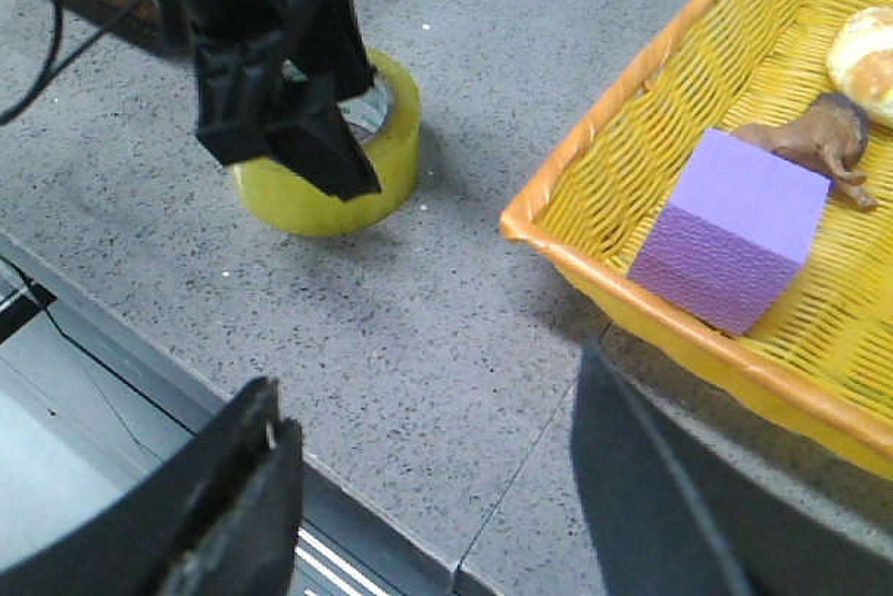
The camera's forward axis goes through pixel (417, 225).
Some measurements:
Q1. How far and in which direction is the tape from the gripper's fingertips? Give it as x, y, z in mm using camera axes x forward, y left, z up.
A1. (259, 76, 48)

